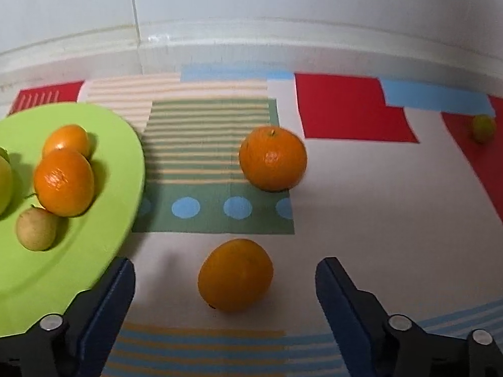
The breadth of the orange at (x=235, y=276) is about 3 cm.
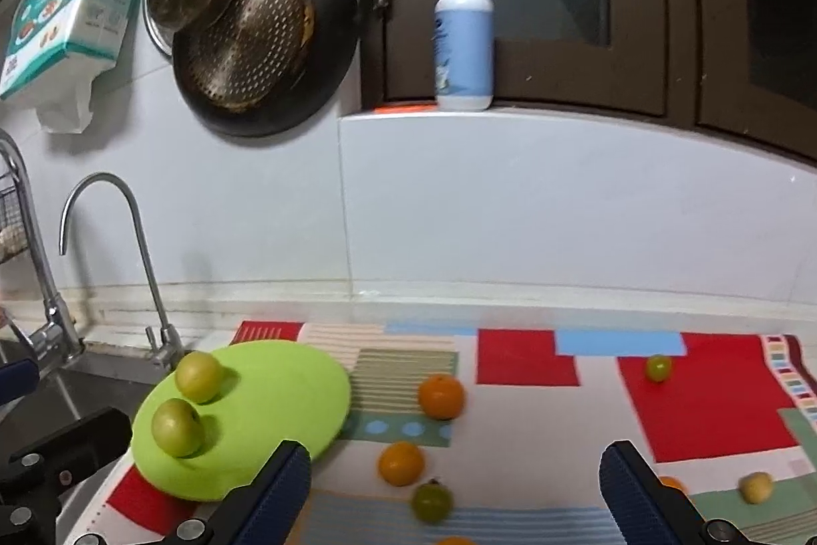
The breadth of the rounder fruit at (x=403, y=460) is about 3 cm.
